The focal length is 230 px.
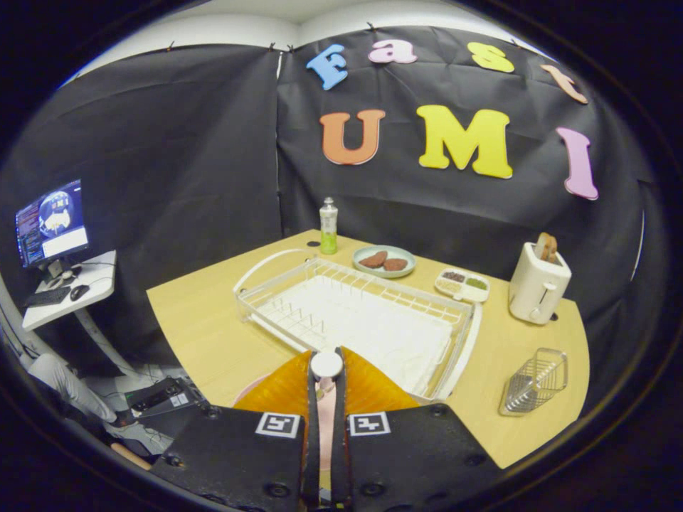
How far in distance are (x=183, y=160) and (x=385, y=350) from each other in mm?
970

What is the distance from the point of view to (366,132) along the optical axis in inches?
32.26

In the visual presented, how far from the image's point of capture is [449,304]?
40.2 centimetres

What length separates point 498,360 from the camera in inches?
12.28

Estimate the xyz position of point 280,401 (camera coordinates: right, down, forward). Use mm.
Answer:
(-25, 71, 76)

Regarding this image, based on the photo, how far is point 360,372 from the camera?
0.348 ft

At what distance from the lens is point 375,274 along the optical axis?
0.626 meters

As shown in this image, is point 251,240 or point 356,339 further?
point 251,240

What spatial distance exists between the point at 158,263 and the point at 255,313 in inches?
26.46

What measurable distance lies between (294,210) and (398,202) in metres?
0.516

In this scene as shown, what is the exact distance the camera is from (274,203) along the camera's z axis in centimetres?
107.9

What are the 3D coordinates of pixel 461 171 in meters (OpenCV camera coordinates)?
(0.436, -0.352, 0.690)

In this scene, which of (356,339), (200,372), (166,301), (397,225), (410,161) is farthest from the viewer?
(397,225)

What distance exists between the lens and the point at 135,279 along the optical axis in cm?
62.0

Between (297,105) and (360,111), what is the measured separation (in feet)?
1.113

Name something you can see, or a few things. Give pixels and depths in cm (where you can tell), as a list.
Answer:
- white-handled spoon (327,364)
- light wooden table (200,327): 37.1 cm
- pink plate (252,387)
- lit monitor (52,222)
- white side desk (100,272)
- white wire dish rack (356,313)

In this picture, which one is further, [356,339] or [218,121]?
[218,121]

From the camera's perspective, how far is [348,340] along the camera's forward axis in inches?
14.75
